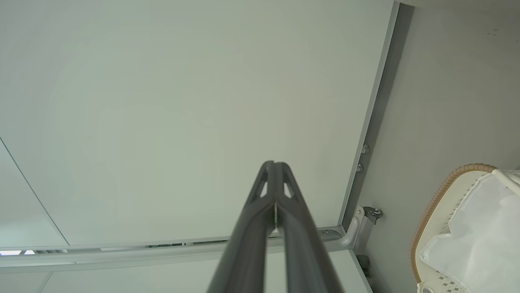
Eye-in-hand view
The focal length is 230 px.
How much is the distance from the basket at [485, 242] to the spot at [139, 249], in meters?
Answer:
I'd say 1.072 m.
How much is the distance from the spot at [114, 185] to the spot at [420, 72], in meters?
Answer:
I'd say 1.004 m.
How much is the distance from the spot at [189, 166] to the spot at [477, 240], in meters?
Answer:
I'd say 0.751 m.
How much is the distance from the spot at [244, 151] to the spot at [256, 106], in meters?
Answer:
I'd say 0.164 m.
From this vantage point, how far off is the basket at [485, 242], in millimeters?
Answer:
The basket at [485, 242] sits about 378 mm away.
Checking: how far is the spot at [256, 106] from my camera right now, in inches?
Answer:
I'd say 27.4 in.
